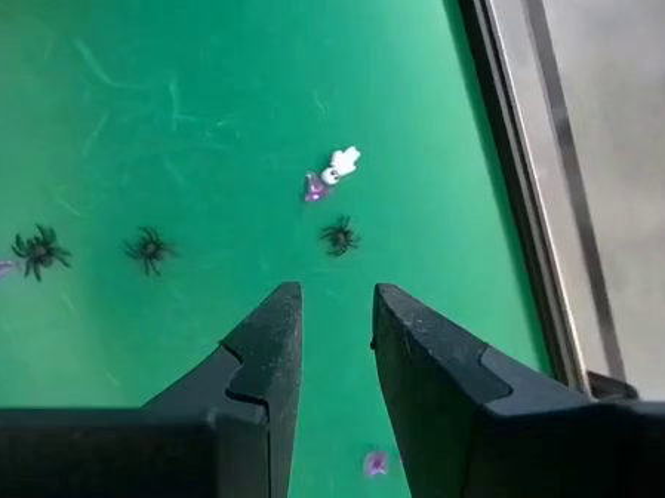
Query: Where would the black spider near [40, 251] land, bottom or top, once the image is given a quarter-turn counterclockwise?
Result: bottom
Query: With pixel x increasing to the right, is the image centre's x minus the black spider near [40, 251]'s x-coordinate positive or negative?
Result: positive
